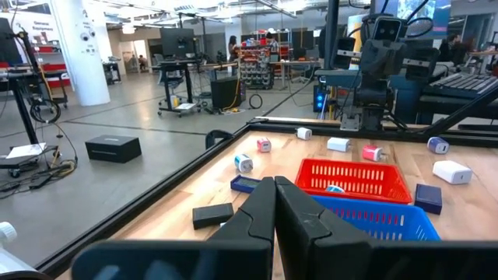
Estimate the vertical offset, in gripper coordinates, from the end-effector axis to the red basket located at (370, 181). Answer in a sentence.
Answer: In the gripper's own frame, the vertical correction needed to align with the red basket located at (370, 181) is 6.1 in down.
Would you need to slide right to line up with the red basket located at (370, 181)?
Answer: yes
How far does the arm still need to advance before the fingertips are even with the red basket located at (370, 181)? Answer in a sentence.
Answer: The approach depth from the fingertips to the red basket located at (370, 181) is about 11.2 in.
